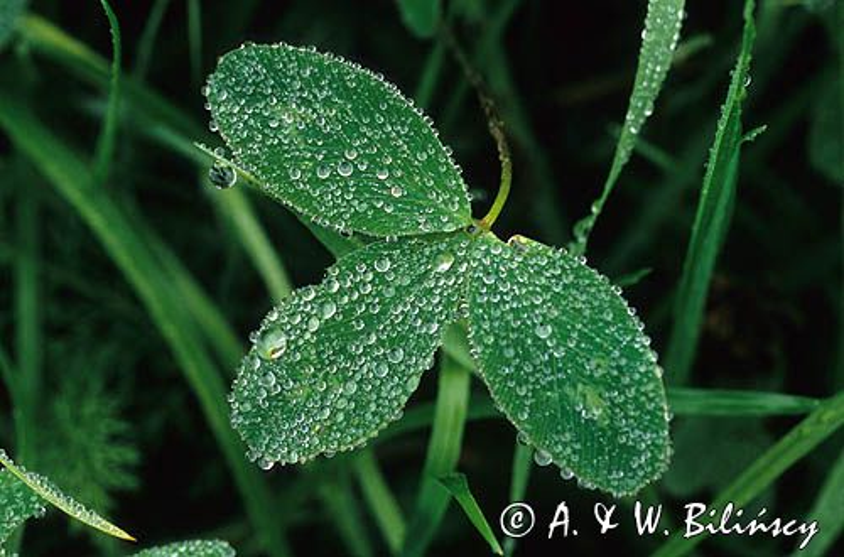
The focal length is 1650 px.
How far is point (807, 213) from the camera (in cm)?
18.0
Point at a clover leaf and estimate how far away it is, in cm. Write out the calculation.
Pixel: (419, 287)
Edges: (206, 95), (645, 483)
Apparent size = sqrt((645 - 206)**2 + (483 - 95)**2) = 586 px
Real size ~ 4.2 cm
Depth = focal length * real size / apparent size = 1650 * 4.2 / 586 = 11.8 cm
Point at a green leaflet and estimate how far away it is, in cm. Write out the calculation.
Pixel: (336, 142)
Edges: (215, 71), (468, 220)
Apparent size = sqrt((468 - 215)**2 + (220 - 71)**2) = 294 px
Real size ~ 2.2 cm
Depth = focal length * real size / apparent size = 1650 * 2.2 / 294 = 12.3 cm
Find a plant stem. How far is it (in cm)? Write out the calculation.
Pixel: (490, 124)
Edges: (448, 27), (500, 213)
Apparent size = sqrt((500 - 448)**2 + (213 - 27)**2) = 193 px
Real size ~ 1.5 cm
Depth = focal length * real size / apparent size = 1650 * 1.5 / 193 = 12.8 cm
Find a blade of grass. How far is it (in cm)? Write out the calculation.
Pixel: (676, 402)
Edges: (375, 439), (821, 402)
Apparent size = sqrt((821 - 375)**2 + (439 - 402)**2) = 448 px
Real size ~ 3.8 cm
Depth = focal length * real size / apparent size = 1650 * 3.8 / 448 = 14.0 cm
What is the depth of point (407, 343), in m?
0.118
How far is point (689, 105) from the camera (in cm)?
18.1
